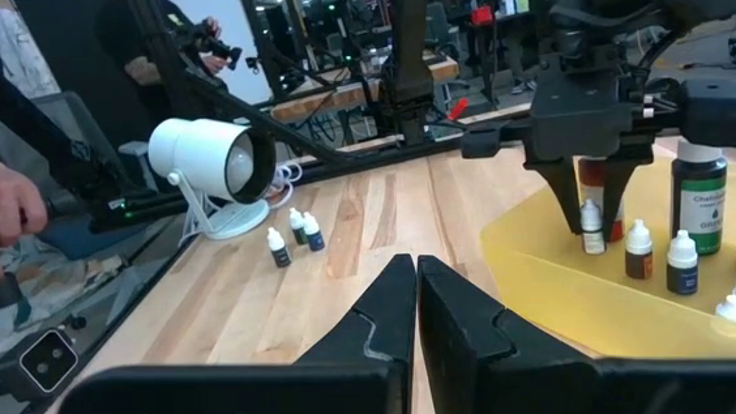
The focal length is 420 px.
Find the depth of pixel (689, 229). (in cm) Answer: 32.3 cm
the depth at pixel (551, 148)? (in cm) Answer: 26.2 cm
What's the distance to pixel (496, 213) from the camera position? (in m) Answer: 0.484 m
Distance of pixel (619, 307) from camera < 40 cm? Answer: Yep
